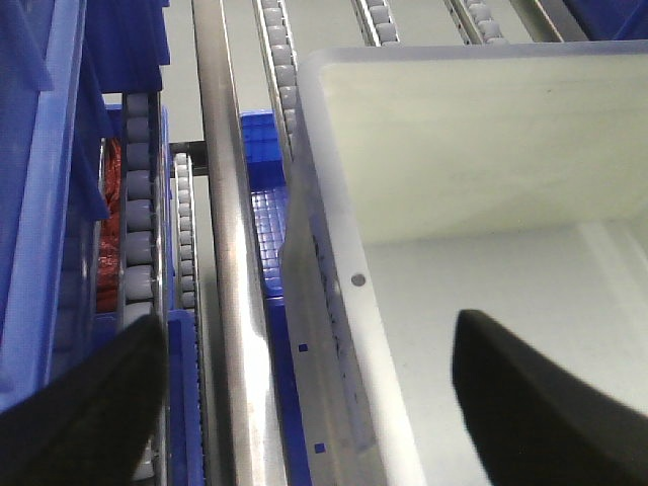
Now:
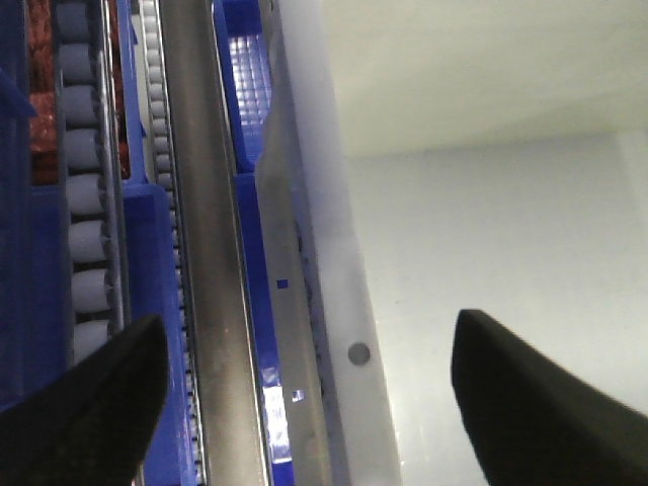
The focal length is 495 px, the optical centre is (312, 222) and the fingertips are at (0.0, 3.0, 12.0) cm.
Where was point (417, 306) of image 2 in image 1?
[422, 368]
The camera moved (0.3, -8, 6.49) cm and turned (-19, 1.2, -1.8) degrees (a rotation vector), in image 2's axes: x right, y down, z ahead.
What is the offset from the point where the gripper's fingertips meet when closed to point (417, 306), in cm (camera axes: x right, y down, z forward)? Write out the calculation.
In image 1: (422, 368)
Lens distortion: small
Corrected for the turn = (422, 368) rotated by (19, -1.2, 1.8) degrees = (405, 203)
Disparity in y = 203 - 306 = -103 px
Pixels from centre = 203 - 222 = -19 px
Depth = (focal length * move down - pixels from centre * move ahead) / disparity = (495 * (-8) - (-19) * 6.49) / (-103) = (-3960 - (-123.31)) / (-103) = -3836.69 / (-103) = 37.2 cm
Right of the camera = (x - centre x) * depth / focal length = (417 - 312) * 37.2 / 495 = 7.9 cm
Down from the camera = (y - centre y) * depth / focal length = (306 - 222) * 37.2 / 495 = 6.3 cm
From the fingertips = (right, down, depth) - fingertips = (7.9, 6.3, 37.2) - (0.0, 3.0, 12.0) = (7.9, 3.3, 25.2) cm
Would closing now pinch that exact spot? no
